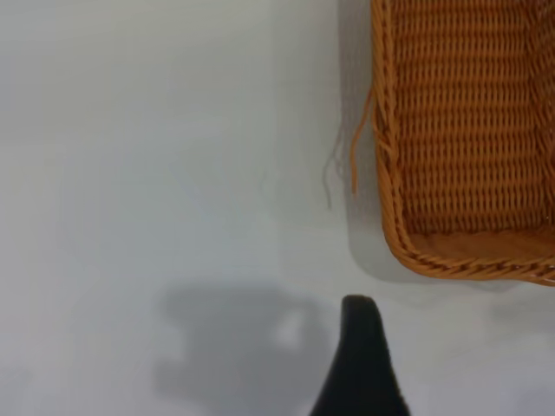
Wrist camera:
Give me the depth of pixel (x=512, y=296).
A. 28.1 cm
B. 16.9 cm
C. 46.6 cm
C
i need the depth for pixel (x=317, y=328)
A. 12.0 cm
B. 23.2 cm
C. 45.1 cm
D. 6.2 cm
C
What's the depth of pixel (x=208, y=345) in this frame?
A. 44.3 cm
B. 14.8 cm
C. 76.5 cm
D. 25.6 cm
A
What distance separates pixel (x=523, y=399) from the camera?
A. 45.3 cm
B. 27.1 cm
A
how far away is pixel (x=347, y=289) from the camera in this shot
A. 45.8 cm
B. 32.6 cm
A
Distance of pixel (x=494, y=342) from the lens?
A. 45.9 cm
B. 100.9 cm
A
